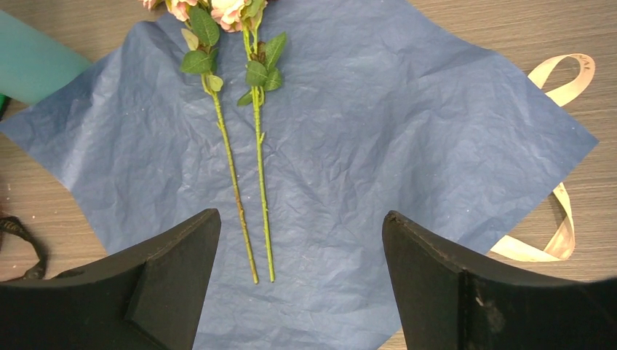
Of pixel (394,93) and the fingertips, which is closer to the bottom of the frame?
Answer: The fingertips are nearer the bottom of the frame than pixel (394,93).
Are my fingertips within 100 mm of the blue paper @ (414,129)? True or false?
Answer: False.
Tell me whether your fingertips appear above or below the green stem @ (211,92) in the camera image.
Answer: The fingertips appear below the green stem @ (211,92) in the camera image.
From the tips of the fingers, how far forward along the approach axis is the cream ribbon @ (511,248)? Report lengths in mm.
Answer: 76 mm.
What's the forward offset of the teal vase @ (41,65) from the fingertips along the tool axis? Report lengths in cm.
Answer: 27.8 cm from the fingertips.
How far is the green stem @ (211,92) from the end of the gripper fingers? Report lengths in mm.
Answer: Close to 335 mm.
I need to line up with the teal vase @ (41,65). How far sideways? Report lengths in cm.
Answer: Around 32.5 cm to the left.
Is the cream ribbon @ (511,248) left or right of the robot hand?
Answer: I'm going with right.
